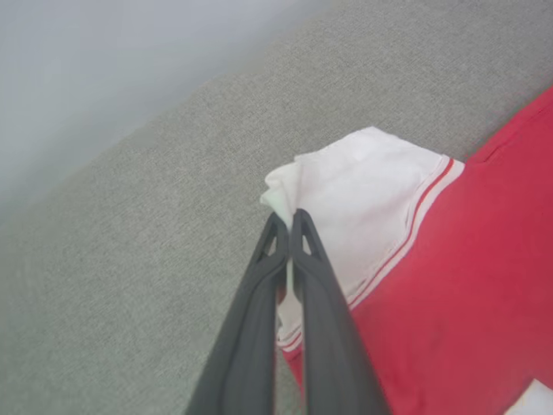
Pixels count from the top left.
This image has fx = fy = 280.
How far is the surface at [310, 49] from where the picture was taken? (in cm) 28.7
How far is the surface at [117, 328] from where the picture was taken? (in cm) 22.3
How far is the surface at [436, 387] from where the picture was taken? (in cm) 17.0
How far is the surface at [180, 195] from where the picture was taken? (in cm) 25.2
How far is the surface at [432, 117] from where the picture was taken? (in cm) 23.2
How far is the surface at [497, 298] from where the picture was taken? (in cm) 17.8
